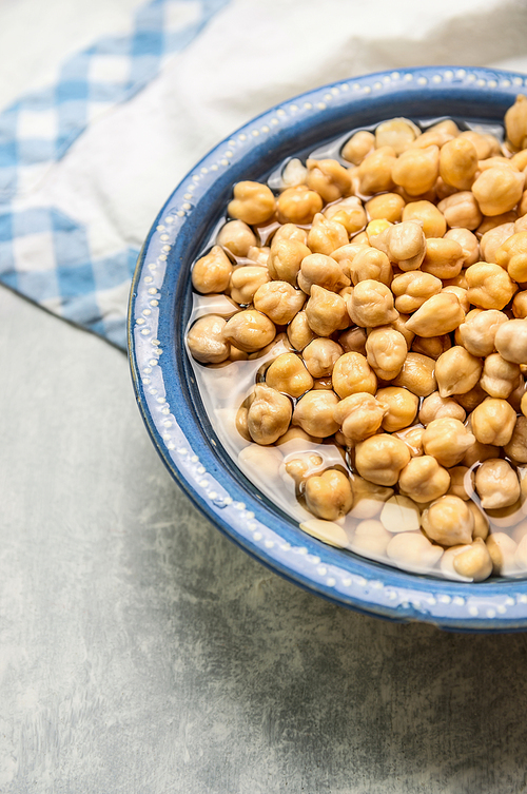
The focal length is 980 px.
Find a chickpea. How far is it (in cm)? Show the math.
Position in the image: (268, 414)
Opposite edges: (265, 444), (271, 388)
Apparent size = √((271 − 265)² + (444 − 388)²) = 56 px
Physical size ≈ 1.3 cm
Distance from the camera = focal length × physical size / apparent size = 980 × 1.3 / 56 = 22.8 cm
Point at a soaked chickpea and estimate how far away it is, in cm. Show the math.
Position in the image: (386, 352)
Opposite edges: (384, 326), (388, 380)
Apparent size = √((388 − 384)² + (380 − 326)²) = 54 px
Physical size ≈ 1.3 cm
Distance from the camera = focal length × physical size / apparent size = 980 × 1.3 / 54 = 23.6 cm
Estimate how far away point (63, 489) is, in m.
0.284
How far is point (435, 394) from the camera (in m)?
0.234
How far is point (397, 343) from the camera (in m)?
0.229
